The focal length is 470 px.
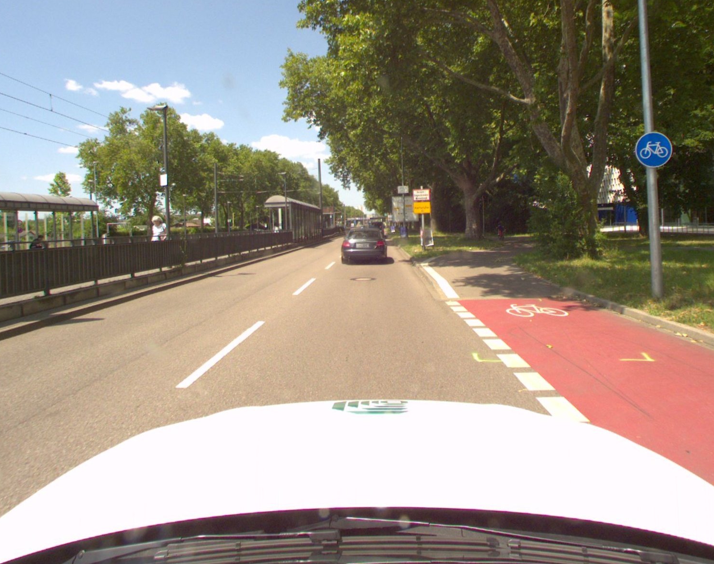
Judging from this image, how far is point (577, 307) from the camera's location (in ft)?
27.2

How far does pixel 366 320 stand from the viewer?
7.54 meters

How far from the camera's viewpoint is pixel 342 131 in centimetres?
3833

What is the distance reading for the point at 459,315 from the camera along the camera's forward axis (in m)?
7.90

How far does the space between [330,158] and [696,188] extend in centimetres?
4451

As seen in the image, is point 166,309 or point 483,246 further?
point 483,246

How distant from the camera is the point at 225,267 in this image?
53.3 feet

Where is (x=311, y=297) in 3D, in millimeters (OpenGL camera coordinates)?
(-998, -298, -10193)

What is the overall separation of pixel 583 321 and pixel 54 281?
9.00 metres

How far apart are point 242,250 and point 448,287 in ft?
37.4

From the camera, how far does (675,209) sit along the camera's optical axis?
3201 centimetres

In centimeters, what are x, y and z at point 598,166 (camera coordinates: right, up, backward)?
(796, 375, -1491)

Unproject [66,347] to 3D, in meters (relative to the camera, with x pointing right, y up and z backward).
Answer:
(-3.68, -0.80, -6.11)

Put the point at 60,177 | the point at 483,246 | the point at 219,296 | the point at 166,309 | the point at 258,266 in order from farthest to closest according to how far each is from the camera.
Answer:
1. the point at 60,177
2. the point at 483,246
3. the point at 258,266
4. the point at 219,296
5. the point at 166,309

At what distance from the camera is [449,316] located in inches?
311

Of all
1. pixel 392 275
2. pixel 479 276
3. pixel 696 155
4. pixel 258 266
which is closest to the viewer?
pixel 479 276

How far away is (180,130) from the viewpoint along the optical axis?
65722mm

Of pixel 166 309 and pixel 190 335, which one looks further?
pixel 166 309

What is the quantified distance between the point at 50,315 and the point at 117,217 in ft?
207

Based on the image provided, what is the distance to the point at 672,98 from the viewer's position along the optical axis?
13994mm

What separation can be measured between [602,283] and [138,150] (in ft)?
188

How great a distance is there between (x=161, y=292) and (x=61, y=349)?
506 cm

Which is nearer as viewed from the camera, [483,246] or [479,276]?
[479,276]
